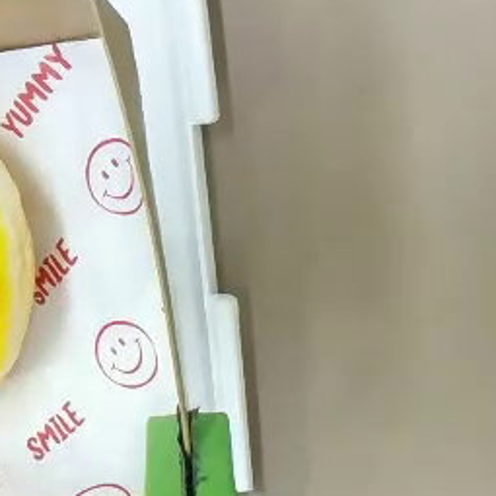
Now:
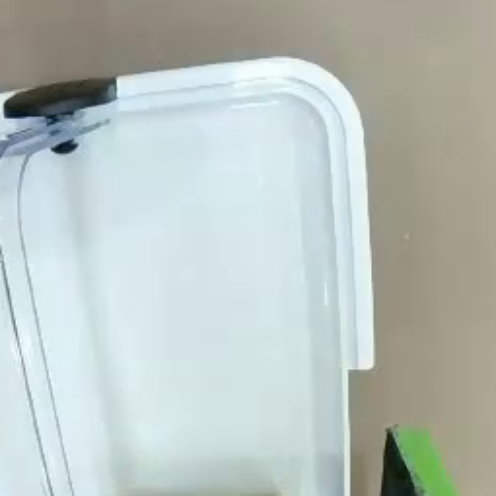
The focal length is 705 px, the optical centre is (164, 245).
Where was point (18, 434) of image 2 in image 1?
out of view
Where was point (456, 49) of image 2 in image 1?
out of view
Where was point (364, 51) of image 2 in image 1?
out of view
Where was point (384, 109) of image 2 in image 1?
out of view
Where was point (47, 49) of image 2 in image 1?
out of view
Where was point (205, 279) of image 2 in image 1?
hidden
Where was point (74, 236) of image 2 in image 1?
out of view
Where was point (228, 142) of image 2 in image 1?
out of view
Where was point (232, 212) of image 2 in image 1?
out of view
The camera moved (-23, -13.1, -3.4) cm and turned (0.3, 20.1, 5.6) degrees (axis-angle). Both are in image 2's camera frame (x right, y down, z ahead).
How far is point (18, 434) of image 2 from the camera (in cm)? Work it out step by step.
In image 1: out of view, so can't triangulate
Depth by eye ≈ 44.7 cm
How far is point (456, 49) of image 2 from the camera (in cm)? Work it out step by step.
In image 1: out of view, so can't triangulate
Depth by eye ≈ 36.5 cm
